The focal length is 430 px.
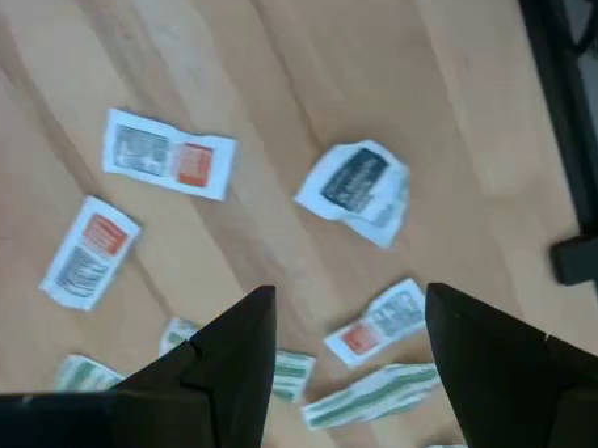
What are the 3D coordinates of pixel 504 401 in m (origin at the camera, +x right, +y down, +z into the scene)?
(0.034, 0.030, 0.070)

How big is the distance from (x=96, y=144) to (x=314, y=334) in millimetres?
154

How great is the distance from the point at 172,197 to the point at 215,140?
0.122 feet

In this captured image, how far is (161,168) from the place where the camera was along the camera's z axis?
0.214m

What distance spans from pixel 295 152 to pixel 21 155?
0.135m

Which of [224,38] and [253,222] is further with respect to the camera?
[253,222]

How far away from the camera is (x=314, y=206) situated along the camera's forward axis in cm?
22.0

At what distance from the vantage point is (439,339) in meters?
0.095

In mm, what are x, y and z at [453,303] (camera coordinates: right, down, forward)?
(33, 17, 90)

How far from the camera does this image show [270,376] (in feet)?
0.308

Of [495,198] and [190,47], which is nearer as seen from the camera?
[190,47]

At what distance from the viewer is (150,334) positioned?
24.4 centimetres

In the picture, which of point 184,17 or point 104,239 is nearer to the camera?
point 184,17

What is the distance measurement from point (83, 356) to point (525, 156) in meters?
0.268

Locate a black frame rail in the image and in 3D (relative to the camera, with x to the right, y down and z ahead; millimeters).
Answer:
(568, 129), at (136, -48, 209)

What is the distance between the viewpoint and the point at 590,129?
207 mm

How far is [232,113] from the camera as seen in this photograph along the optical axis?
206 mm

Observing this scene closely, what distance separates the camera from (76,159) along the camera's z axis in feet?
0.696
